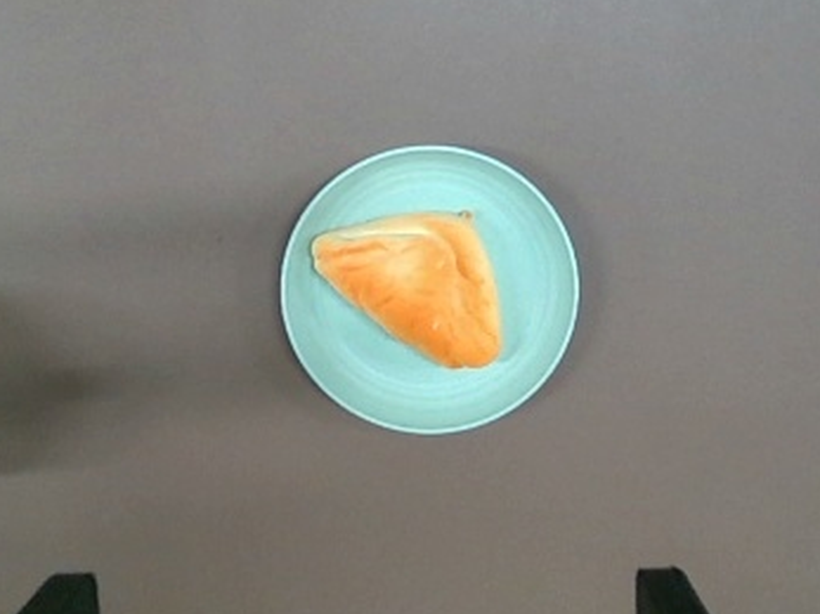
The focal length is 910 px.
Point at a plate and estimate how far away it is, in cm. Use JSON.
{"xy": [353, 357], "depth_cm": 63.5}
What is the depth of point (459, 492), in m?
0.669
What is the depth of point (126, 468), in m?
0.663
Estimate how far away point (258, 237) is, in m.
0.629
